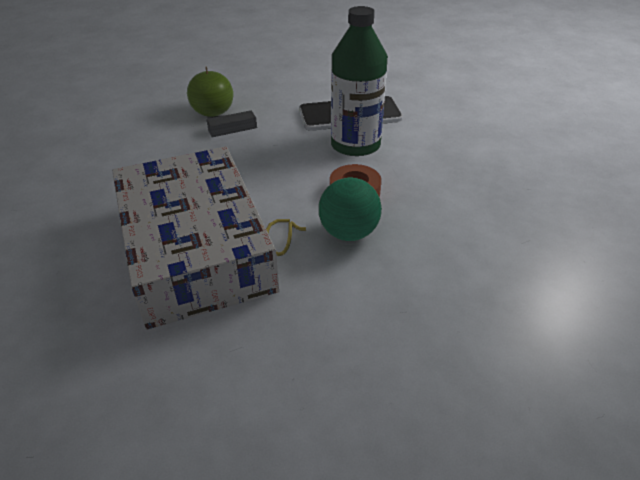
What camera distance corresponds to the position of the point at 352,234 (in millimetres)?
541

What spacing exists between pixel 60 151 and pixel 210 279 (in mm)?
377

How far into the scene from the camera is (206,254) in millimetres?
475

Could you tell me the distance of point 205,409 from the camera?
1.395 ft

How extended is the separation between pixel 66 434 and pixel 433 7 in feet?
3.435

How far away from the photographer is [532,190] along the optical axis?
0.639 meters

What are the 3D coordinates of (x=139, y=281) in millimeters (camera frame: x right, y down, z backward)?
(-153, 35, -451)

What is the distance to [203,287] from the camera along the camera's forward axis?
0.477 m

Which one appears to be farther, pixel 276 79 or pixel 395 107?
pixel 276 79

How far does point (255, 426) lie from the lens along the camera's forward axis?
0.414m

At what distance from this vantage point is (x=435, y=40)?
985mm

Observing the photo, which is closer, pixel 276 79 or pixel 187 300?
pixel 187 300

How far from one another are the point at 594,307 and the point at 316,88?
1.733ft

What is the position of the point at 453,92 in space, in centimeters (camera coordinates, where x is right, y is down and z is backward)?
(20.8, -23.0, -83.0)

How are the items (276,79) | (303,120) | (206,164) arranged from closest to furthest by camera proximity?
(206,164), (303,120), (276,79)

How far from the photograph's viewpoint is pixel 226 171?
572 millimetres

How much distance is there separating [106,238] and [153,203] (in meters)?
0.089
